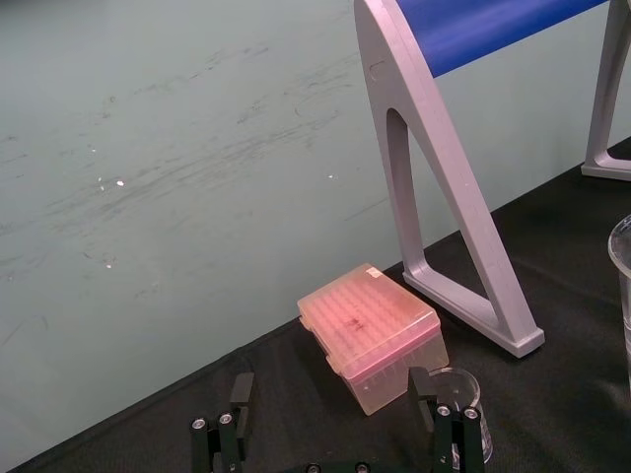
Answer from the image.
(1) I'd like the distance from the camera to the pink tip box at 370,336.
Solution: Around 27.2 centimetres
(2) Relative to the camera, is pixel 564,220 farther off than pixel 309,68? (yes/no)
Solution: No
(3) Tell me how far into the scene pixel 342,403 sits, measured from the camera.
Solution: Around 29.6 centimetres
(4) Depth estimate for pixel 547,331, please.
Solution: Around 26.9 centimetres
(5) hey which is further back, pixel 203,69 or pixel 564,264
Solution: Pixel 203,69
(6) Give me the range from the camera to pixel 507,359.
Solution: Around 26.5 centimetres
